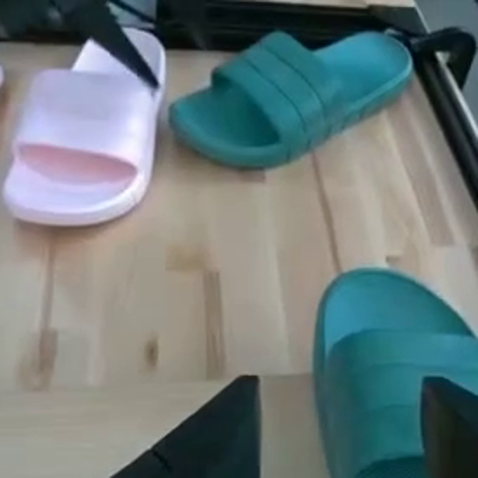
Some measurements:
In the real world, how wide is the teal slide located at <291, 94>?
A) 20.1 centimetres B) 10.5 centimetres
B)
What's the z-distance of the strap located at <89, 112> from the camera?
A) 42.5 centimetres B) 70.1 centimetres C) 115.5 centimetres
A)
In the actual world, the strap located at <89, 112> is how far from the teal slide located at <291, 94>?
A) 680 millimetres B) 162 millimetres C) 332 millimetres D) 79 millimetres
B)
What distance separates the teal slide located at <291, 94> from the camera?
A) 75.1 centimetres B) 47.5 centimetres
B)
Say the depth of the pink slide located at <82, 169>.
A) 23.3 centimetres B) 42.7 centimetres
B)
